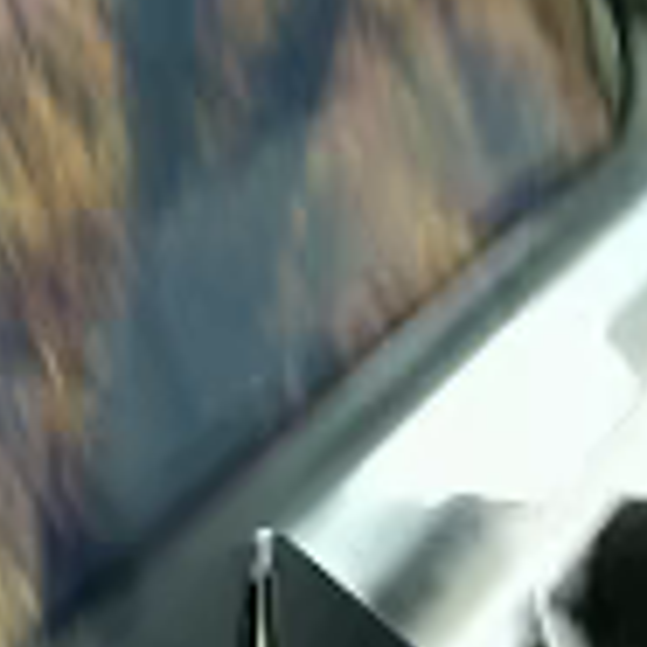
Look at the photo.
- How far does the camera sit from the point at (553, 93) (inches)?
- approx. 32.1 inches
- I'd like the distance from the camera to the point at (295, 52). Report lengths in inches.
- approx. 26.3 inches
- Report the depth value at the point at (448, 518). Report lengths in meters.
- approx. 0.720 meters
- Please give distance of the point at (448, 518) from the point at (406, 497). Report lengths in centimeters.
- approx. 3.1 centimeters
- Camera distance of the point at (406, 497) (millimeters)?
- approx. 698 millimeters
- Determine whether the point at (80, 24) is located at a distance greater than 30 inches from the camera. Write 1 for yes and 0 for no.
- 0
